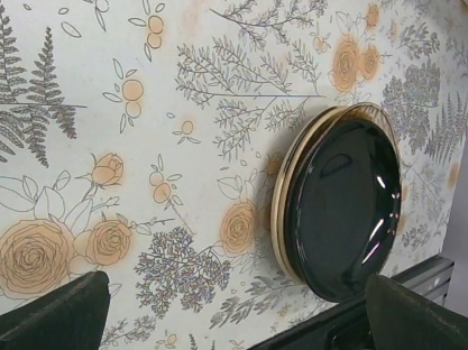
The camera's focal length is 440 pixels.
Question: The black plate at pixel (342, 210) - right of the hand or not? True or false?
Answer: True

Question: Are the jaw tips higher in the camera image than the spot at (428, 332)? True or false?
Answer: True

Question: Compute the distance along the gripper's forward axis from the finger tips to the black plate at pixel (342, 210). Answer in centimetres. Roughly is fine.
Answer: Approx. 17cm

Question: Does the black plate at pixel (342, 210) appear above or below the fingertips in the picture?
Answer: Above

